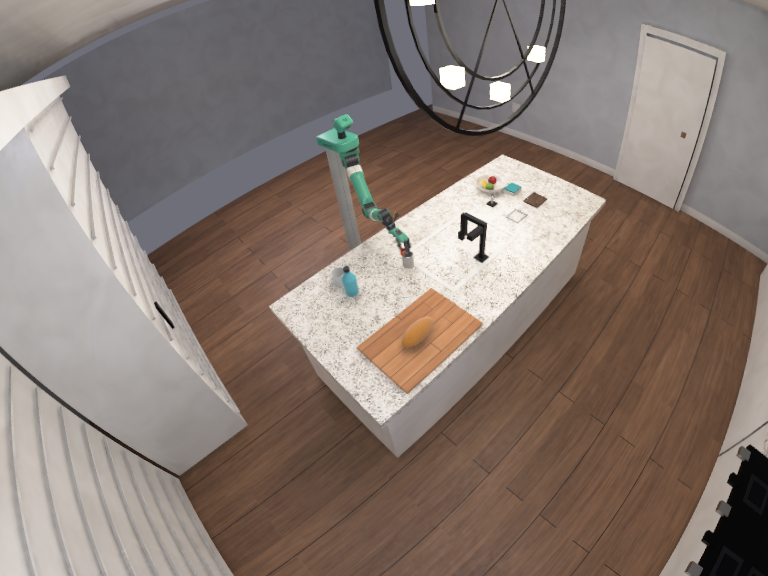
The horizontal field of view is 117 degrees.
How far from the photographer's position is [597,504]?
203.9cm

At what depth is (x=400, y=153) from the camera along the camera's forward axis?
18.358 ft

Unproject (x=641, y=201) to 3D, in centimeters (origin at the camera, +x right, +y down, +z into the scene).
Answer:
(353.2, -118.6, 421.6)

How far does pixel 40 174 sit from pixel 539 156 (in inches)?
229.19

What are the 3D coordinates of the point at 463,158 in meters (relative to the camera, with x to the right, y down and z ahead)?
(1.186, -1.932, 5.291)

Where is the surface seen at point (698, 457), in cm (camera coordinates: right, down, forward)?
(251.2, 135.4, 203.2)

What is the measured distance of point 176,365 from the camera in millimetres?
2027

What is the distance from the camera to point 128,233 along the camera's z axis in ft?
9.652

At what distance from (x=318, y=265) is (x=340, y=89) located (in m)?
5.013

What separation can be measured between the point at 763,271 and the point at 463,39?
5.610 metres

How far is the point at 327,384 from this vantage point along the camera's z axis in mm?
2953

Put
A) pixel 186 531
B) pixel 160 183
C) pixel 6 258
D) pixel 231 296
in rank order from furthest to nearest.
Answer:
1. pixel 160 183
2. pixel 231 296
3. pixel 186 531
4. pixel 6 258

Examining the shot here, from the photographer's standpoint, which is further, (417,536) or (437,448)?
(437,448)

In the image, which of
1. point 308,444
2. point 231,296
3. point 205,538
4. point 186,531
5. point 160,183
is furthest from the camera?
point 160,183

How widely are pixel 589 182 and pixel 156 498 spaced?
231.97 inches

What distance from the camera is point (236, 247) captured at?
4.475 meters

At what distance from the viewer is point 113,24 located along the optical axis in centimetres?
205.5

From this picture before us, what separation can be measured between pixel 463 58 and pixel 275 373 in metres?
5.640

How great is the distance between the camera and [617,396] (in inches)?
101.01

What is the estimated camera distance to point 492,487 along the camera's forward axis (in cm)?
228.7

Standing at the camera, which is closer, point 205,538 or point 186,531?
point 186,531

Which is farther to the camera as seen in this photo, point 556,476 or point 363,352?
point 556,476

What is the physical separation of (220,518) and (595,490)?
276.9 cm
